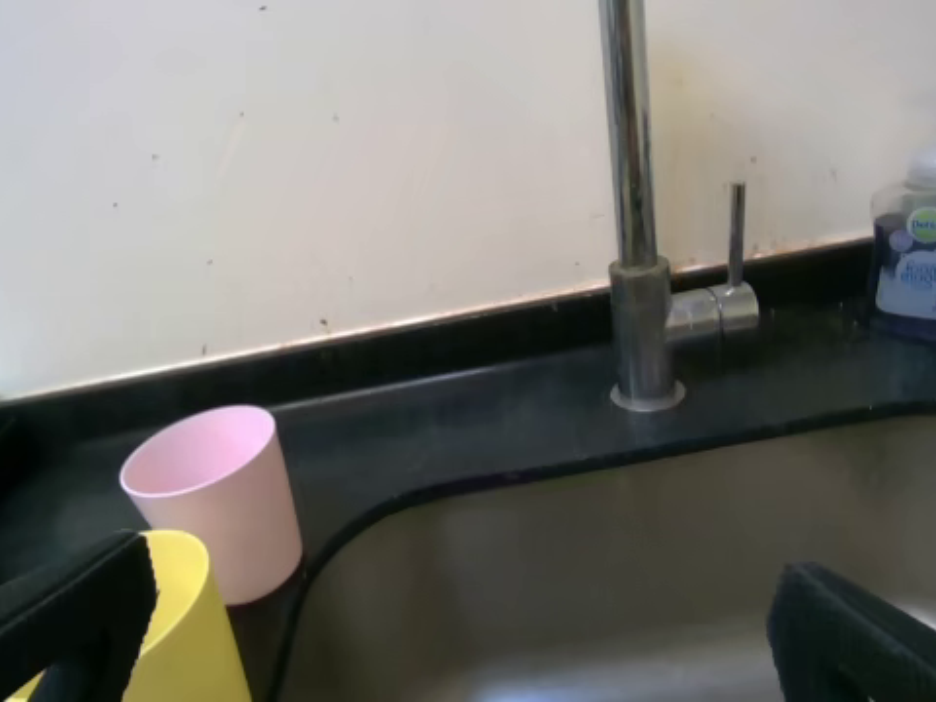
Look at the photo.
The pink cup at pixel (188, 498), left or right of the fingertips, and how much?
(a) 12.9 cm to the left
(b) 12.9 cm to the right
a
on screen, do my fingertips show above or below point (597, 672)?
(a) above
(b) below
a
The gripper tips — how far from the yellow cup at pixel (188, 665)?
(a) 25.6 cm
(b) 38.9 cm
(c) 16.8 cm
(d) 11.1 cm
c
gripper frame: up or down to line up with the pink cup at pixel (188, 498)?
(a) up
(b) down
b
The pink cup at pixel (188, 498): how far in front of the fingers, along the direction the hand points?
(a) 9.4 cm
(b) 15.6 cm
b
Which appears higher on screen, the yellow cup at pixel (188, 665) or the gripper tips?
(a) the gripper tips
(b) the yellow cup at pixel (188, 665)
a
